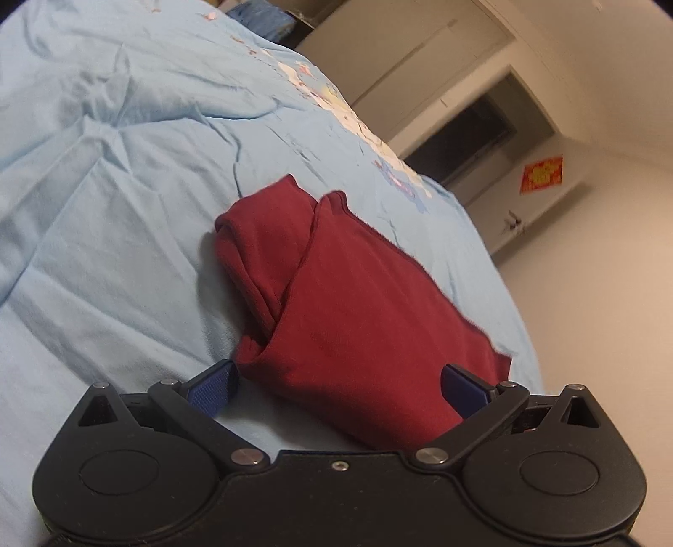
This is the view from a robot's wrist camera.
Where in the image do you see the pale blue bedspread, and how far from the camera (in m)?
(105, 210), 0.12m

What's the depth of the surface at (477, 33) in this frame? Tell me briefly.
Depth: 2.01m.

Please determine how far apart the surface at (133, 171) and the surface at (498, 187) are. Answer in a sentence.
That's roughly 3.10m.

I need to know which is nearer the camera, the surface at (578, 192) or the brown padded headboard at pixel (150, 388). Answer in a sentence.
I don't see a brown padded headboard.

